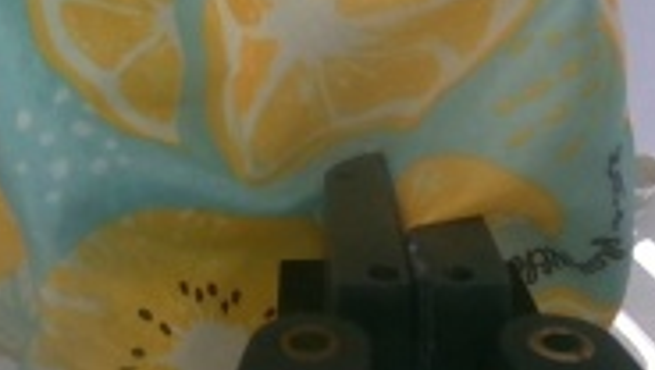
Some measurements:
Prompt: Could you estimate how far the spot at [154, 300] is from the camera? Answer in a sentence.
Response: The spot at [154, 300] appears at a camera distance of 4.2 in.

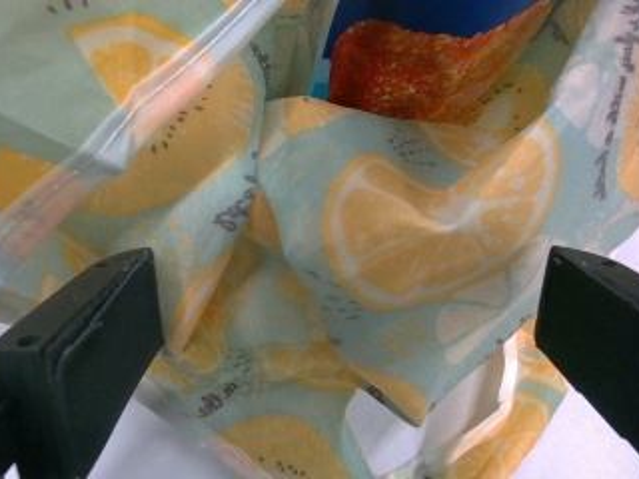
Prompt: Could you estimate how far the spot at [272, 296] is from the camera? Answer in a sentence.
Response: The spot at [272, 296] appears at a camera distance of 4.1 in.

